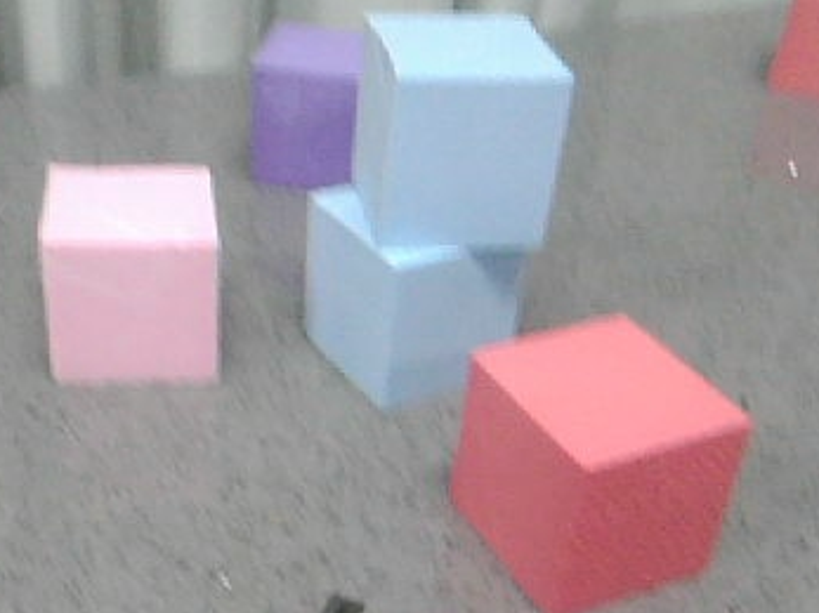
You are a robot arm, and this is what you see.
**What's the camera's distance to the pink cube at pixel x=126, y=232?**
around 16.2 inches

**What's the camera's distance to the blue block at pixel x=461, y=121?**
around 14.9 inches

**Estimate the pink cube at pixel x=126, y=232's real width, not how big it looks in the image.**
around 2.4 inches

